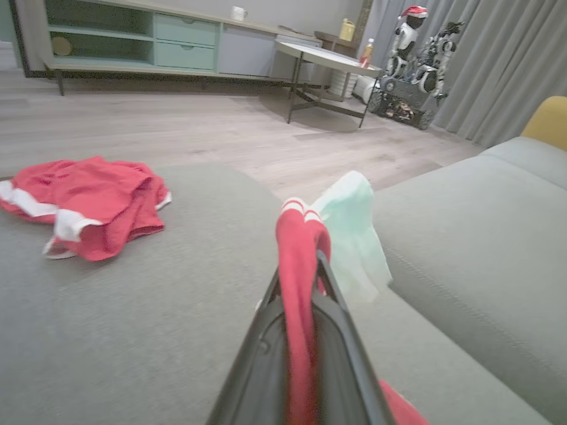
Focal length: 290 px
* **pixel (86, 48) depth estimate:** 184.1 centimeters.
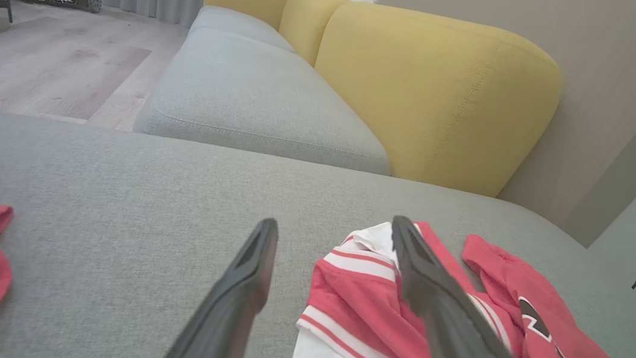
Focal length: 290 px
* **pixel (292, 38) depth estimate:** 202.5 centimeters.
